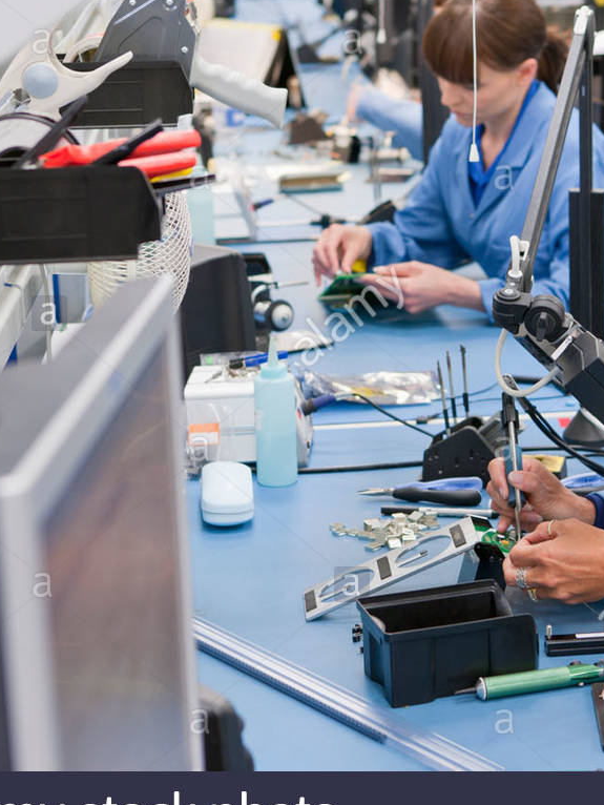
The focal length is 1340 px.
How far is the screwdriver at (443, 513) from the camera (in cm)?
170.8
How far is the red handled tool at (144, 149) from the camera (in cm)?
92.0
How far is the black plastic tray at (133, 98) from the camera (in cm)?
123.0
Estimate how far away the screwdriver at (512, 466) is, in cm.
158.7
